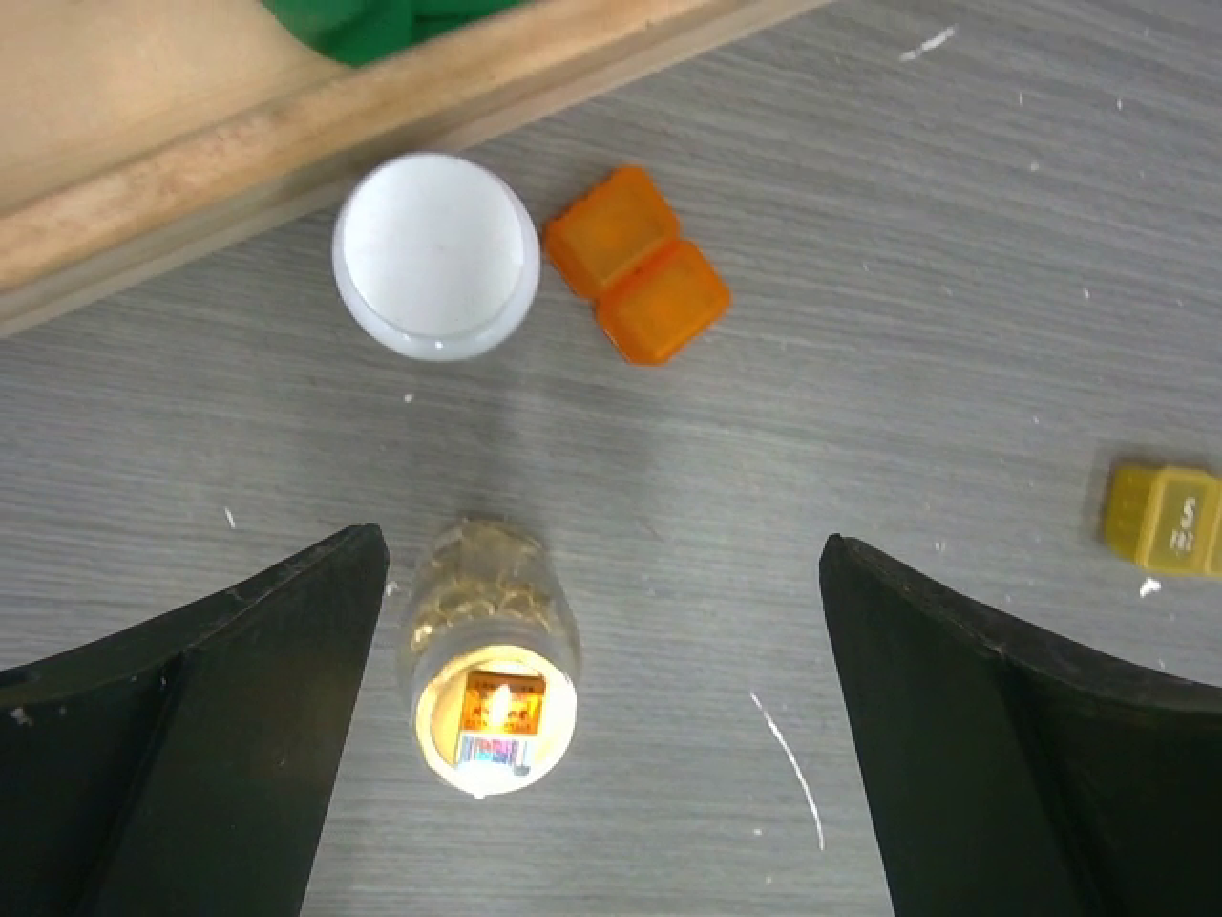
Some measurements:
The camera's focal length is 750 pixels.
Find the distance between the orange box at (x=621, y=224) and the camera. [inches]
roughly 9.1in
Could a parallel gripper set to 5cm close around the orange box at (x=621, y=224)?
yes
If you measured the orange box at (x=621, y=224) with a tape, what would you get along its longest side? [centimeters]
roughly 3.9cm
